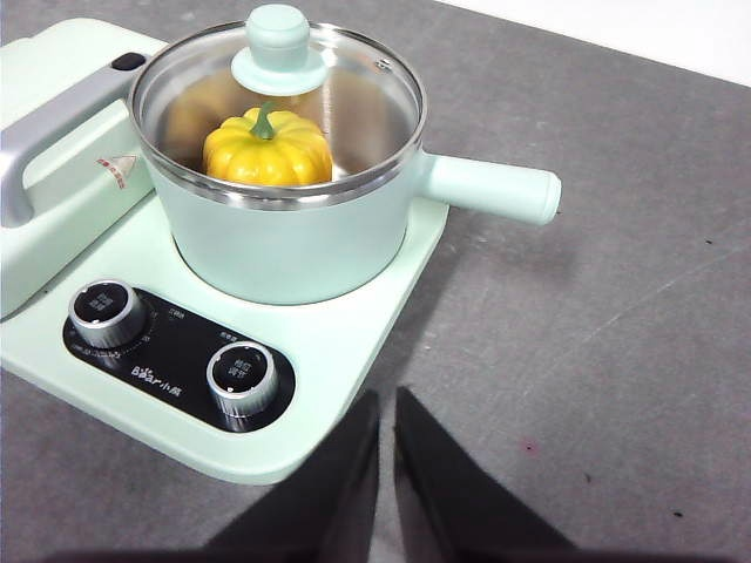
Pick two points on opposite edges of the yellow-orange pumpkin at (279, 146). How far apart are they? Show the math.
Actual size ≈ 7.7 cm
Edges: (203, 146), (327, 146)
Size in the image = 327 - 203 = 124 px
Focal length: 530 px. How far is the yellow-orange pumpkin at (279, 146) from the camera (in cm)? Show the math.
Depth = focal length * actual size / size in the image = 530 * 7.7 / 124 = 32.9 cm
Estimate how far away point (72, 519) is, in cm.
28.4
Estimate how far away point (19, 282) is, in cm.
28.7
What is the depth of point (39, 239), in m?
0.292
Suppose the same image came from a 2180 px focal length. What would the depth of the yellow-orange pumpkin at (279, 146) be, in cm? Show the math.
Depth = focal length * actual size / size in the image = 2180 * 7.7 / 124 = 135.4 cm
